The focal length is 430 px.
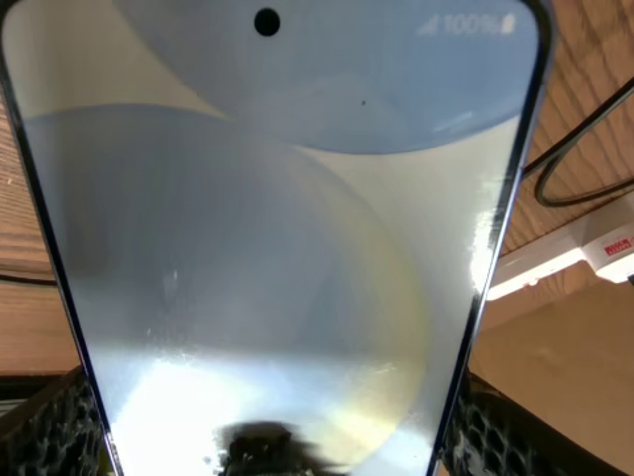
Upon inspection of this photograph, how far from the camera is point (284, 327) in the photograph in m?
0.078

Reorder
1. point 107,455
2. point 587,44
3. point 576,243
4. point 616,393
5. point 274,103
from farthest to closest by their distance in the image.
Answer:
point 616,393 > point 576,243 > point 587,44 > point 107,455 > point 274,103

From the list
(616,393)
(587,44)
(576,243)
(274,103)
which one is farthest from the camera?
(616,393)

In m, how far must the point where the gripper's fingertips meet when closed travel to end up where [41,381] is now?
0.358

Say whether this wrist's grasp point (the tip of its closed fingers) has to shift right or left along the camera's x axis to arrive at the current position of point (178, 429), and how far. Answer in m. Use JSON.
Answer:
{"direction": "left", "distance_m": 0.021}

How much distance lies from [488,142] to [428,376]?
0.149 ft

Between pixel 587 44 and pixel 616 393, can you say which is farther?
pixel 616 393

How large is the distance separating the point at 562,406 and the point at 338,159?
0.830 m

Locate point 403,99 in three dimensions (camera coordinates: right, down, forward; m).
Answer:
(0.012, -0.019, 0.061)

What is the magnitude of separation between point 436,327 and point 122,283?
5.6 cm

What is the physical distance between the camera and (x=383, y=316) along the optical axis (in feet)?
0.255

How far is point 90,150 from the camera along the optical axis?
0.062 m

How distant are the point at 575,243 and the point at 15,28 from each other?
1.464 ft

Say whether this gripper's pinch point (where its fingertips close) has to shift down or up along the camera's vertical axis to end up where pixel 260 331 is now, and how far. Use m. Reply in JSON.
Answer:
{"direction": "up", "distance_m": 0.017}

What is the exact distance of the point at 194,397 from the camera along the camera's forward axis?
0.279ft

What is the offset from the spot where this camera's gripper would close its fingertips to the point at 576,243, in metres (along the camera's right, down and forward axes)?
(0.242, -0.028, 0.310)

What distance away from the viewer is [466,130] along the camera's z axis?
63 mm

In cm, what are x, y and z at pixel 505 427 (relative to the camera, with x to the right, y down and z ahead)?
(3.1, 3.1, 7.3)

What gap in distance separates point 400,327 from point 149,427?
5.7 centimetres

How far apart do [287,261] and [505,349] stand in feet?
2.718

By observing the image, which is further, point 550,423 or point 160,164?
point 550,423

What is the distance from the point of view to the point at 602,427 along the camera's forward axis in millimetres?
697

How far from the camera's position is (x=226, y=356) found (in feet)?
0.265

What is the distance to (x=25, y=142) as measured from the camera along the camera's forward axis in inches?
2.39

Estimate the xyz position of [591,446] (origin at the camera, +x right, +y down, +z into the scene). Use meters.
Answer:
(0.427, 0.326, 0.701)

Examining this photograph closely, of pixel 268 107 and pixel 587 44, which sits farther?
pixel 587 44

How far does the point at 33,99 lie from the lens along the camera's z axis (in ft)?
0.190
